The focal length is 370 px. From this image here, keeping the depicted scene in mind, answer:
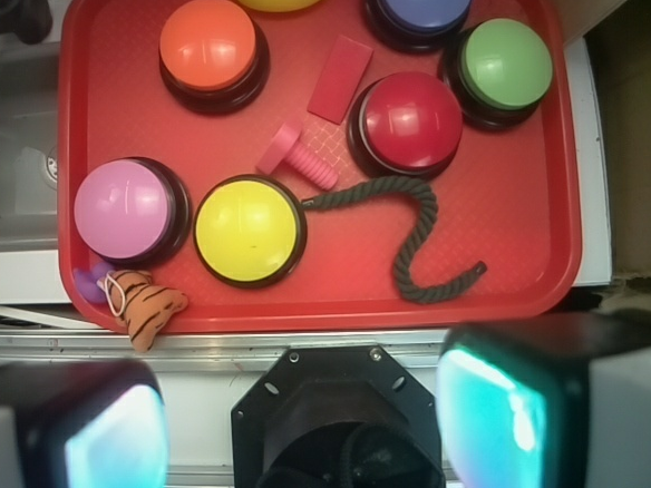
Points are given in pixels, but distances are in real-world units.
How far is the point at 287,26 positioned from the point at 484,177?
0.665 feet

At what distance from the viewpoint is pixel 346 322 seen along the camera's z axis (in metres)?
0.278

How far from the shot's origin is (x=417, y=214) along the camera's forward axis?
0.295 m

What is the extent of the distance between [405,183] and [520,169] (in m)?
0.108

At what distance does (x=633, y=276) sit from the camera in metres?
0.301

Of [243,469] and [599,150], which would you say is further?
[599,150]

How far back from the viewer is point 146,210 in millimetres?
251

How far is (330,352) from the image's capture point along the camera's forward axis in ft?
0.877

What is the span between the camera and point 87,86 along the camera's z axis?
11.05 inches

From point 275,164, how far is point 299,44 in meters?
0.110

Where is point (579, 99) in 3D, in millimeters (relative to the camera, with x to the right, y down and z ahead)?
(223, -127, 317)

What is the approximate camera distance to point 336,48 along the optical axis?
277 millimetres

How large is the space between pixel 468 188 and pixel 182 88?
0.235 meters

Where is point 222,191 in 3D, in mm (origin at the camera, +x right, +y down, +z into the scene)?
(-72, -37, 254)

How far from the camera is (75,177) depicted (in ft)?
0.880

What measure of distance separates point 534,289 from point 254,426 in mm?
241

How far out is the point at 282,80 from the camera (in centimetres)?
29.2

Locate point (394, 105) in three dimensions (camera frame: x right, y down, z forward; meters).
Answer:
(0.049, -0.098, 0.262)

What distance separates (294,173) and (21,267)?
0.766 feet
